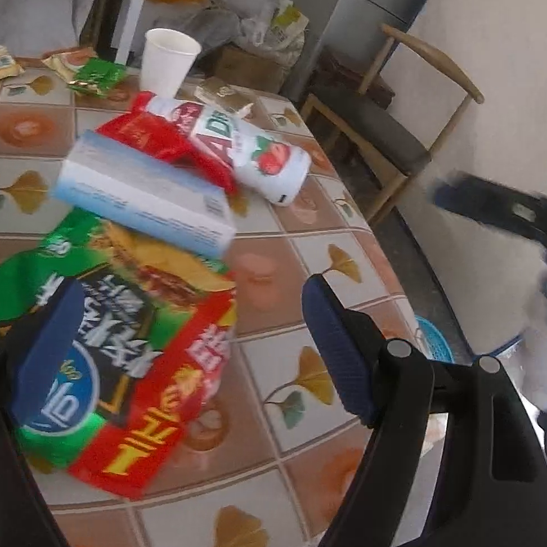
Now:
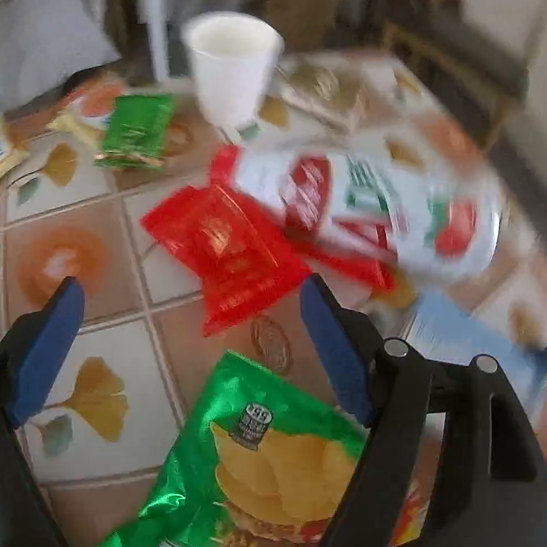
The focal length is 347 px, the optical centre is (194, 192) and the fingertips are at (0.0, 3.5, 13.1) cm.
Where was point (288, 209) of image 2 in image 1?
[173, 125]
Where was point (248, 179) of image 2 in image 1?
[153, 107]
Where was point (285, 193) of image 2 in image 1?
[173, 116]
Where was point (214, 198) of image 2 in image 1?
[133, 114]
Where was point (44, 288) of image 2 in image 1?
[14, 135]
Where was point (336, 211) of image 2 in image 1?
[199, 130]
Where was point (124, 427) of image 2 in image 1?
[39, 208]
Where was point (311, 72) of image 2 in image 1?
[219, 83]
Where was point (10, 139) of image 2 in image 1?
[15, 60]
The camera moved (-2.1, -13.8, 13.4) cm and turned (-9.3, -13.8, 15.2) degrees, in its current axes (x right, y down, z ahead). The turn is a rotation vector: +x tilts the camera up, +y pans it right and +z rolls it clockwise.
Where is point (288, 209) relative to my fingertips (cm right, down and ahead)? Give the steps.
Match in image 1: (173, 125)
Lens distortion: small
Corrected for the turn = (173, 125) rotated by (9.3, 13.8, -15.2) degrees = (232, 61)
Shift in y = 61 − 209 = -148 px
Pixels from centre = 61 − 192 = -131 px
Depth = (focal length × move down − pixels from centre × move ahead) / shift = (347 × (-13.8) − (-131) × 13.4) / (-148) = (-4788.6 − (-1755.4)) / (-148) = -3033.2 / (-148) = 20.5 cm
Right of the camera = (x − centre x) × depth / focal length = (288 − 194) × 20.5 / 347 = 5.6 cm
Down from the camera = (y − centre y) × depth / focal length = (209 − 192) × 20.5 / 347 = 1.0 cm
Offset = (right, down, depth) − fingertips = (5.6, 1.0, 20.5) − (0.0, 3.5, 13.1) = (5.6, -2.5, 7.4) cm
Between the fingers? no
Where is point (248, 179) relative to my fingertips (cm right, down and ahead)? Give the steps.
Match in image 1: (153, 107)
Lens distortion: small
Corrected for the turn = (153, 107) rotated by (9.3, 13.8, -15.2) degrees = (207, 49)
Shift in y = 49 − 179 = -130 px
Pixels from centre = 49 − 192 = -143 px
Depth = (focal length × move down − pixels from centre × move ahead) / shift = (347 × (-13.8) − (-143) × 13.4) / (-130) = (-4788.6 − (-1916.2)) / (-130) = -2872.4 / (-130) = 22.1 cm
Right of the camera = (x − centre x) × depth / focal length = (248 − 194) × 22.1 / 347 = 3.4 cm
Down from the camera = (y − centre y) × depth / focal length = (179 − 192) × 22.1 / 347 = -0.8 cm
Offset = (right, down, depth) − fingertips = (3.4, -0.8, 22.1) − (0.0, 3.5, 13.1) = (3.4, -4.3, 9.0) cm
Between the fingers? no
